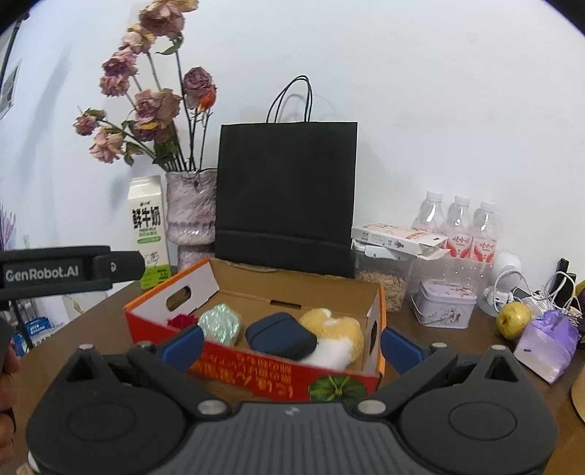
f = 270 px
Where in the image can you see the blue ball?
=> not visible
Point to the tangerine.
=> can't see any tangerine
